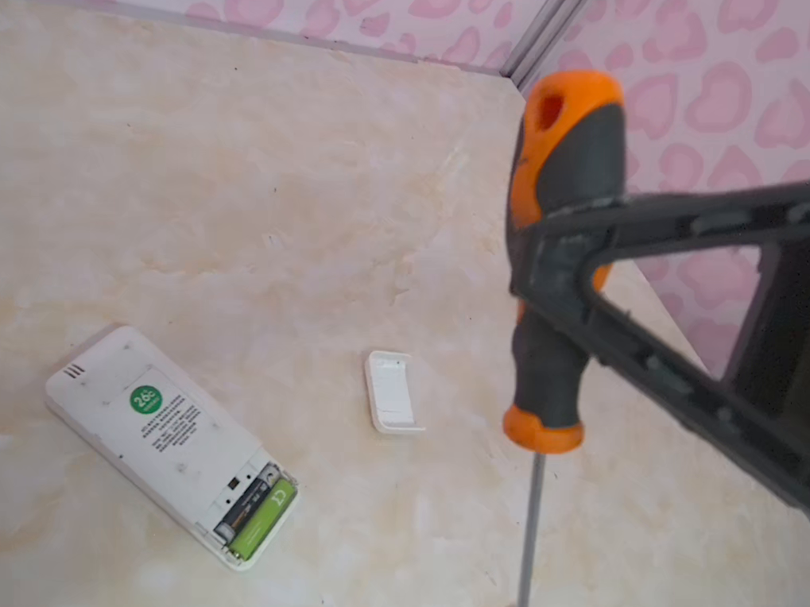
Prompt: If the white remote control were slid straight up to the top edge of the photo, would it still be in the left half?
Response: yes

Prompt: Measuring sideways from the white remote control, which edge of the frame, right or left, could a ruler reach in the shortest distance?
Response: left

